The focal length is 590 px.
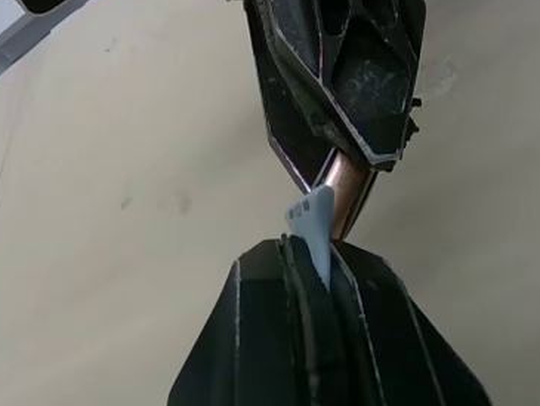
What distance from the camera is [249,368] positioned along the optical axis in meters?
0.06

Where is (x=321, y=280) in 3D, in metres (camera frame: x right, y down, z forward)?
(0.007, 0.011, 0.078)

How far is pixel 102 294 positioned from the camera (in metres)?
0.30

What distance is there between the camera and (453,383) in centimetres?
6.2

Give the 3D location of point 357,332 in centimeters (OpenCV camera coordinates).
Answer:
(1.0, 1.5, 6.7)

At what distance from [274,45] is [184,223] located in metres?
0.20

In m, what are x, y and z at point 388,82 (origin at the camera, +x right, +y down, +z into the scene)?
(0.019, -0.019, 0.094)

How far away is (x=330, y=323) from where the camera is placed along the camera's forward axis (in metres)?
0.07

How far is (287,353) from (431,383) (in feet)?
0.05

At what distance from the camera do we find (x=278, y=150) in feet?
0.45

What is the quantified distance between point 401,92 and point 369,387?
1.98 inches

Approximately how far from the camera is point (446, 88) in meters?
0.24

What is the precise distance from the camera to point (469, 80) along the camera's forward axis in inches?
9.27

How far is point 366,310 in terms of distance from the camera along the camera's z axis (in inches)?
2.72

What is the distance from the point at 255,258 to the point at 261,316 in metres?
0.01

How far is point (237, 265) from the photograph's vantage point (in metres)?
0.08
